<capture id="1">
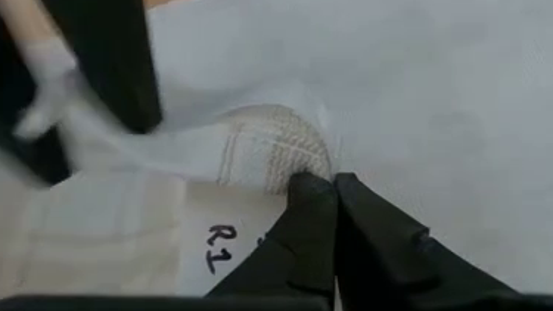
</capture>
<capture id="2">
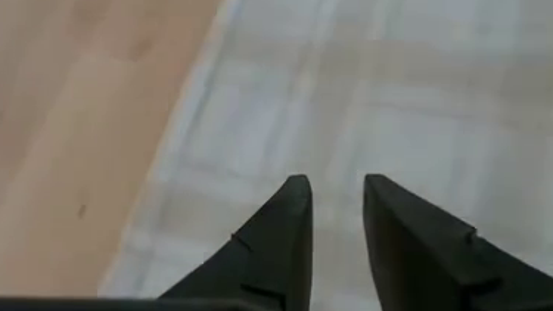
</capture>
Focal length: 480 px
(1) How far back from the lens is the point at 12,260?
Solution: 23.3 cm.
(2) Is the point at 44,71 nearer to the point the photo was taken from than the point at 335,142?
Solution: No.
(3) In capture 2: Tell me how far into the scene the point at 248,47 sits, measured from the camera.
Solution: 23.0 cm.
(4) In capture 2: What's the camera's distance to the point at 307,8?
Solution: 22.7 cm.
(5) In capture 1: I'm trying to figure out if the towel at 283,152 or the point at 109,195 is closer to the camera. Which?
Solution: The towel at 283,152.
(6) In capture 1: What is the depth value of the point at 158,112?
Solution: 11.5 cm.
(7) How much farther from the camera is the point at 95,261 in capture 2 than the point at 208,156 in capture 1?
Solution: 10.2 cm.
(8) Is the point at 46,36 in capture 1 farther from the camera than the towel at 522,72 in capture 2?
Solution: Yes.
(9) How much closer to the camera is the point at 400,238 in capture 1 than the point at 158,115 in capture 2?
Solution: 16.0 cm.
